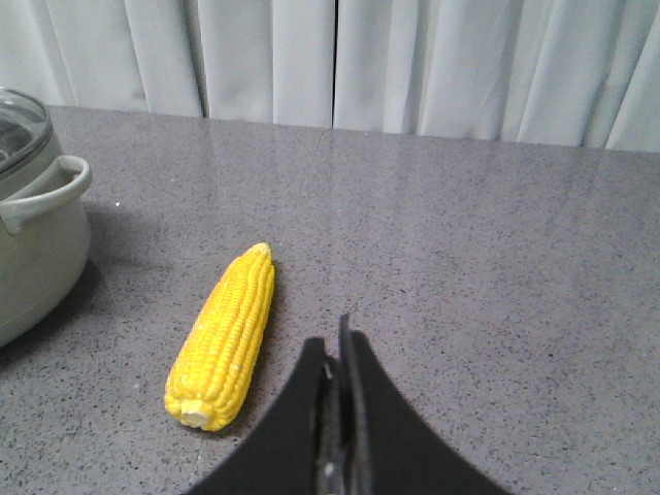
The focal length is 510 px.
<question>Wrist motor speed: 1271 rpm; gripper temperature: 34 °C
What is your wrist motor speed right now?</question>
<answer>My wrist motor speed is 1271 rpm.</answer>
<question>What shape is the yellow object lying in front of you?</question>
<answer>It is long and roughly cylindrical, with a slight taper.</answer>
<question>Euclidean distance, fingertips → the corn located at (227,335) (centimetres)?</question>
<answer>The corn located at (227,335) is 23.9 centimeters away.</answer>
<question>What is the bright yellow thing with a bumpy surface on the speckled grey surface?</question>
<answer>It looks like an ear of corn.</answer>
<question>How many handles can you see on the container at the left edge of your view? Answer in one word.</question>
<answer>One</answer>
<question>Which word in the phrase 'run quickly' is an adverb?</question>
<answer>Quickly</answer>
